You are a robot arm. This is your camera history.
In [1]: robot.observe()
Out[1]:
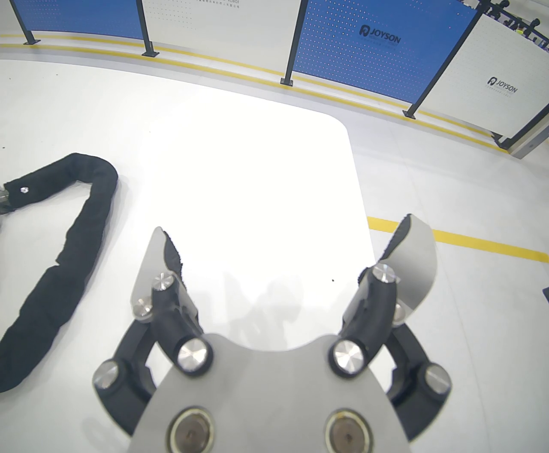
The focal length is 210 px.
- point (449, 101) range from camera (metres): 2.12
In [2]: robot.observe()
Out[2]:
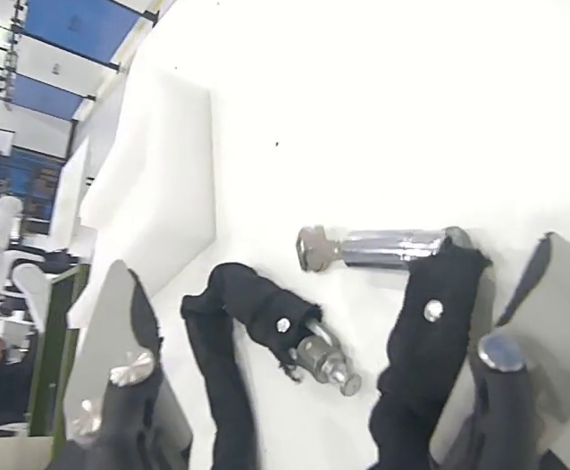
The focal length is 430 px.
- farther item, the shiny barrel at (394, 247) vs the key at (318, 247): key
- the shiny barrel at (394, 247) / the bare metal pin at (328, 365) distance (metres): 0.06
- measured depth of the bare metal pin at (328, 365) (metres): 0.19
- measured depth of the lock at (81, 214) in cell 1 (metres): 0.20
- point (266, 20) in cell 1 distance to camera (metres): 1.77
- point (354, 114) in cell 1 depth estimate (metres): 2.06
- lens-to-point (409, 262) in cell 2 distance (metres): 0.16
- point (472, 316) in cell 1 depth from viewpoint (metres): 1.03
